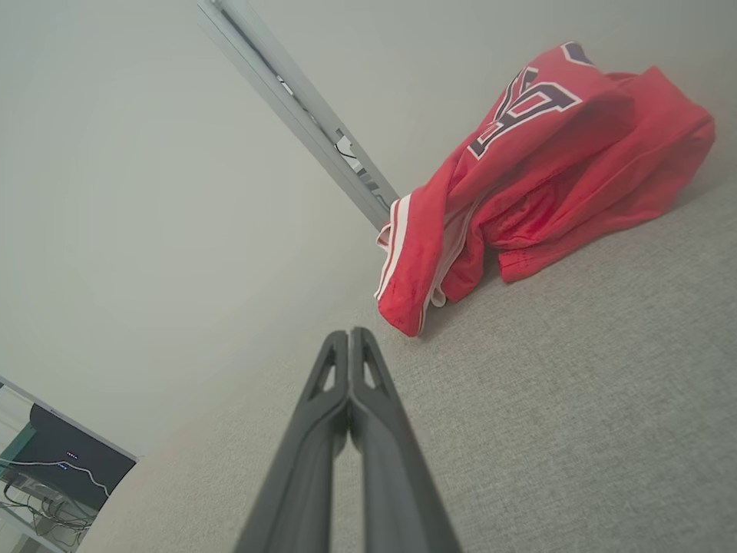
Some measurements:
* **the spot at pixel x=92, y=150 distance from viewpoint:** 62.8 centimetres
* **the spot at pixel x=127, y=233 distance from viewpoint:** 70.1 centimetres
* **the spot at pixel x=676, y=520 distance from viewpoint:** 13.1 centimetres
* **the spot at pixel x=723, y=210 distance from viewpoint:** 20.0 centimetres
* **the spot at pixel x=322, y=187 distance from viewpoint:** 67.2 centimetres
